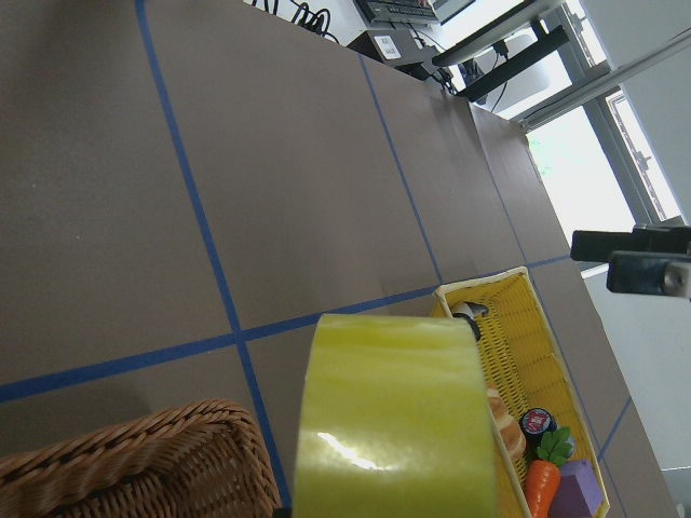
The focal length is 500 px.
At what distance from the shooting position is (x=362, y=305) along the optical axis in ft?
1.908

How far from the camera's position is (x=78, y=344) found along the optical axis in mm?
331

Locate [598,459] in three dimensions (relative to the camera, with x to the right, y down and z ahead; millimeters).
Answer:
(499, 391, 985)

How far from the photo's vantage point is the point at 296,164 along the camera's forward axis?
58.1cm

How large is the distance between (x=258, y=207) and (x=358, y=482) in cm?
41.2

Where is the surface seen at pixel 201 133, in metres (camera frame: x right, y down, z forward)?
(-0.139, -0.123, 0.483)

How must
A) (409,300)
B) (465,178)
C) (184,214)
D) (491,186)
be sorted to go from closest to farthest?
(184,214), (409,300), (465,178), (491,186)

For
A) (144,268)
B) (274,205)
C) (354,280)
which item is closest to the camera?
(144,268)

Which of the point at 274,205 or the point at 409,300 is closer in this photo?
the point at 274,205

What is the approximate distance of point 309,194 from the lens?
57.8 cm

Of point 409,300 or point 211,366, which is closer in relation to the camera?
point 211,366

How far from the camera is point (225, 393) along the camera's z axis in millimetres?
403

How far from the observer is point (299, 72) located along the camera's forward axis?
654mm

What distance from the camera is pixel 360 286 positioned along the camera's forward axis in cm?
59.1

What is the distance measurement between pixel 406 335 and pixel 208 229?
327mm

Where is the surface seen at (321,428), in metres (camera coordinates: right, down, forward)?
(-0.006, 0.043, 0.128)

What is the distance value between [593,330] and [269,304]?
3.525 ft

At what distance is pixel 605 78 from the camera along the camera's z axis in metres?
1.343

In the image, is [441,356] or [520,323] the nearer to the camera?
[441,356]

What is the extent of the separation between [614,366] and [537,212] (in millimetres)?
461

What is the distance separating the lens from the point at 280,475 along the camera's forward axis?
0.415 m

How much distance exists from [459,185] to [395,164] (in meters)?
0.218

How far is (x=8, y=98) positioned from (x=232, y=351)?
0.817 ft
